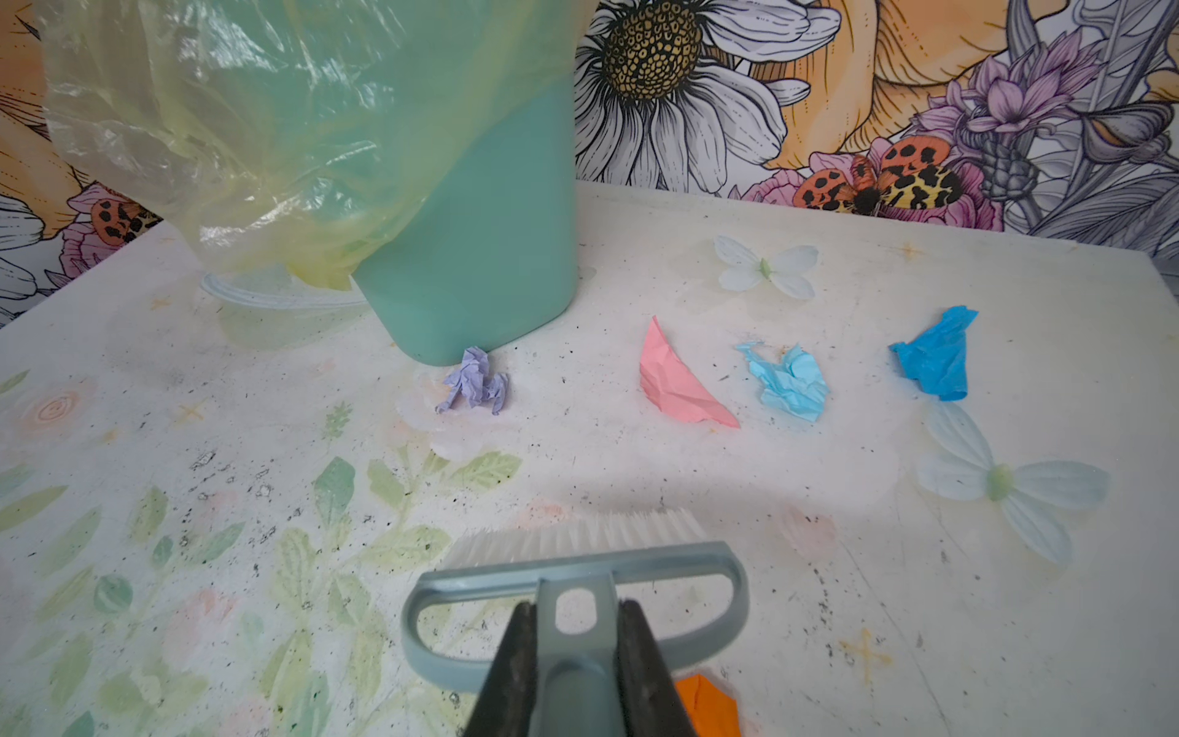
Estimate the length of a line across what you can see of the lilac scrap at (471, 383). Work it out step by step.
True size ≈ 5.2 cm
Edge pixels: (447, 377), (506, 393)
Size in pixels = √((506 - 447)² + (393 - 377)²) = 61 px
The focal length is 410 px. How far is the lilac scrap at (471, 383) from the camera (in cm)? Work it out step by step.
Distance from the camera = focal length × true size / size in pixels = 410 × 5.2 / 61 = 35.0 cm
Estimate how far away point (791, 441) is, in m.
0.307
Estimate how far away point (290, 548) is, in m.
0.287
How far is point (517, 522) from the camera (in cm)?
28.7
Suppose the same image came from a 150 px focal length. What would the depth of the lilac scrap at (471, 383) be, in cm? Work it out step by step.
Distance from the camera = focal length × true size / size in pixels = 150 × 5.2 / 61 = 12.8 cm
